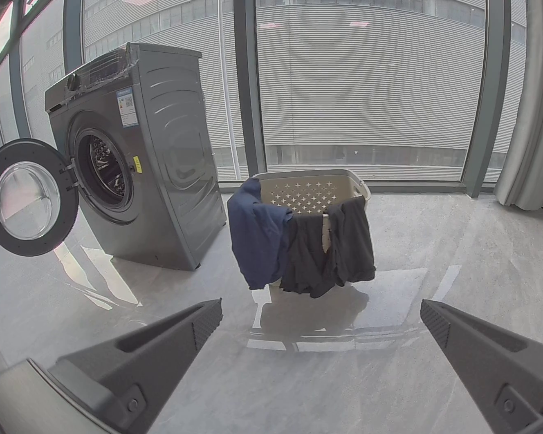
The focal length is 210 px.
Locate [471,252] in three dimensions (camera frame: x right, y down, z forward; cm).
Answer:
(89.1, 19.2, 69.6)

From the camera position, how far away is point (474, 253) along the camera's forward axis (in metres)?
0.686

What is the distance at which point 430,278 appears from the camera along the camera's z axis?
0.663 m

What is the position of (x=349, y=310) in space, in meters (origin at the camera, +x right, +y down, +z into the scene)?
(0.247, 0.317, 0.643)

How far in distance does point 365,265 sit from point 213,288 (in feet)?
1.855

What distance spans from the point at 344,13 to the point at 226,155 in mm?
1135

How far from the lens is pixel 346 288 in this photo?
28.33 inches

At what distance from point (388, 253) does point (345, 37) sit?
115.4 cm

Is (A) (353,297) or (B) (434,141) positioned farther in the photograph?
(B) (434,141)

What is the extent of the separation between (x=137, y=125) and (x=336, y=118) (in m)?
1.029

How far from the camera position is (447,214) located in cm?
95.3

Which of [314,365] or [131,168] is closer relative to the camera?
[314,365]

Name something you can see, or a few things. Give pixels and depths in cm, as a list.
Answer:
- basket (313,191): 79.9 cm

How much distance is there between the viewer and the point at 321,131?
1203mm

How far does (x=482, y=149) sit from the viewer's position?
86.7cm

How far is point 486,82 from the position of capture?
27.46 inches

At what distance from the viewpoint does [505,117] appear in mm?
723

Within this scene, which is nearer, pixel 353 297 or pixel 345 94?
pixel 353 297
